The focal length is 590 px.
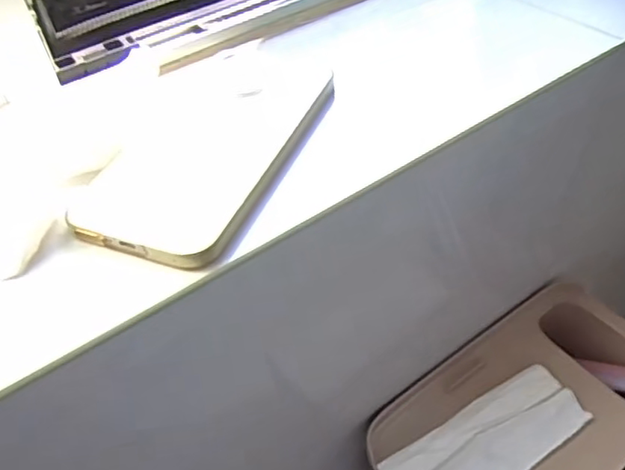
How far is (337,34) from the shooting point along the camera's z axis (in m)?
0.391

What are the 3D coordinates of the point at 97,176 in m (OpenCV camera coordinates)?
(-0.102, -0.028, 0.283)

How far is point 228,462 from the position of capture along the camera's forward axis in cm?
112.1

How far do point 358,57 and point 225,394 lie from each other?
2.668ft

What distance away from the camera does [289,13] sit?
39.5 centimetres

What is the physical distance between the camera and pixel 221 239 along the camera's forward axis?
25.4 cm

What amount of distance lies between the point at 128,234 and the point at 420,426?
285 mm

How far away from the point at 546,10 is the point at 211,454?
95.0 centimetres

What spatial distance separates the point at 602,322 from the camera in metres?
0.500

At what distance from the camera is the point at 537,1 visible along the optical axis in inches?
15.71

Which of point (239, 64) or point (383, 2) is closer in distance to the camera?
point (239, 64)

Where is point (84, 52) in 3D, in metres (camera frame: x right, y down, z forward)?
(-0.129, -0.104, 0.338)

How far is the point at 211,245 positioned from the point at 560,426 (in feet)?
1.043

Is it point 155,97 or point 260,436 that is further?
point 260,436

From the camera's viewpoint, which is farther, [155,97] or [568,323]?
[568,323]

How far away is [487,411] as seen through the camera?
0.430 m

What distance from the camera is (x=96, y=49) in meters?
0.341

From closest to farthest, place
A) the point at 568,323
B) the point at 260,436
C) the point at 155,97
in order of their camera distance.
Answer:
the point at 155,97, the point at 568,323, the point at 260,436

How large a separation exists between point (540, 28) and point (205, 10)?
8.48 inches

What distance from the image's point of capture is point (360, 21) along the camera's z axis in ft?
1.315

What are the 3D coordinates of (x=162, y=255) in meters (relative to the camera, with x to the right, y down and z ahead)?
(-0.062, 0.009, 0.247)

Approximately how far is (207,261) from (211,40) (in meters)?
0.176

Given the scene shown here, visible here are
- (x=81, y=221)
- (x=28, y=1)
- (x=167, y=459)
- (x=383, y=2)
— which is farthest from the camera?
(x=167, y=459)
